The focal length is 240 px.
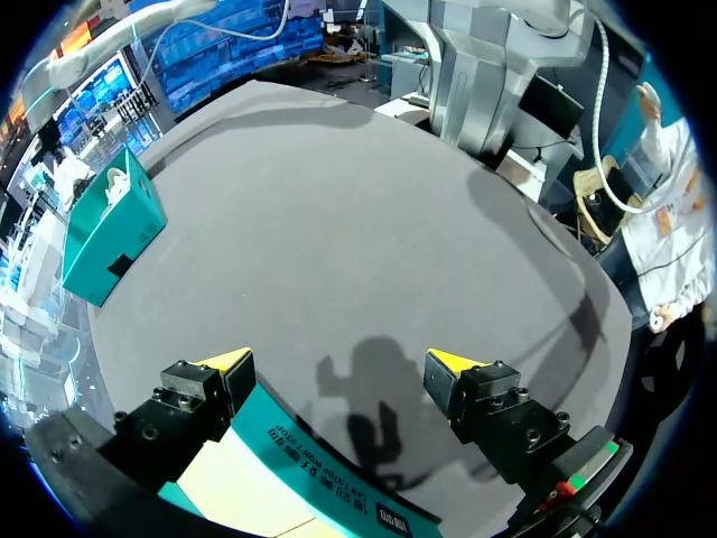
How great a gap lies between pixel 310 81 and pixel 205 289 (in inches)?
122.50

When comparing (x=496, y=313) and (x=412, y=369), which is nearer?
(x=412, y=369)

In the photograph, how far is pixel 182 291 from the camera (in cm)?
34.9

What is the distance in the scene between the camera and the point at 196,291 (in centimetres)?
34.8

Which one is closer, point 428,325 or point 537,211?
point 428,325

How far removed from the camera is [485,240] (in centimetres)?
36.5

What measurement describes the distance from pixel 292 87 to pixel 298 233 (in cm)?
68.3

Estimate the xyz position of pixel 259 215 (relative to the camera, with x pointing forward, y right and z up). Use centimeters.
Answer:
(40.8, -16.5, 9.4)

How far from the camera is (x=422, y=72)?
2.898ft

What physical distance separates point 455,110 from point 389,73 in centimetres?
206.6

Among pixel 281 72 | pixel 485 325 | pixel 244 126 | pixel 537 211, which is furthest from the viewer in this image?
pixel 281 72

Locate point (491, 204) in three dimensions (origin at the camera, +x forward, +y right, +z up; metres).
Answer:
(0.399, 0.282, 0.124)

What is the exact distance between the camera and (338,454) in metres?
0.239

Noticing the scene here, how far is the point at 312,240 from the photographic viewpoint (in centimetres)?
37.9

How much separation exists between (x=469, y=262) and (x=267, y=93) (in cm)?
87.6

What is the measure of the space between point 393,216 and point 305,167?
21.6cm

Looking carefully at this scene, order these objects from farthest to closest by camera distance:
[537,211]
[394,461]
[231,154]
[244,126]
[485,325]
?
[244,126]
[231,154]
[537,211]
[485,325]
[394,461]

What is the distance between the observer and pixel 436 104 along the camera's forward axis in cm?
72.0

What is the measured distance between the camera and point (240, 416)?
17.2 cm

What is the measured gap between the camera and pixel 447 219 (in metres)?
0.386

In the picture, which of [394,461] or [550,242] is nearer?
[394,461]

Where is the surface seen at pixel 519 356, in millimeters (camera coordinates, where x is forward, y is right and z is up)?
(277, 262, -139)

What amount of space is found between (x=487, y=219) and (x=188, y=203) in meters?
0.634
